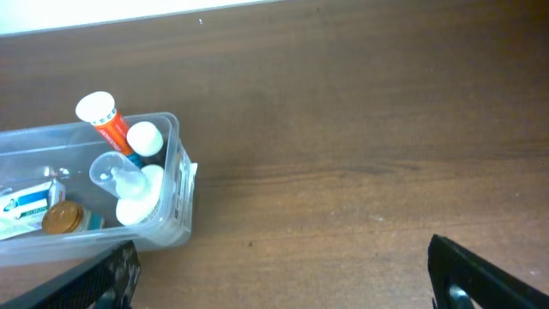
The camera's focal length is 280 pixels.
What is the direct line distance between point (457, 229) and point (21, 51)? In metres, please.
0.820

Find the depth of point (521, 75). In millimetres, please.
417

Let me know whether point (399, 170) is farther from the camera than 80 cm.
nope

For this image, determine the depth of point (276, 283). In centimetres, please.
29.6

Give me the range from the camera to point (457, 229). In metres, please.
0.309

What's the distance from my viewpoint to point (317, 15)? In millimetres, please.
541

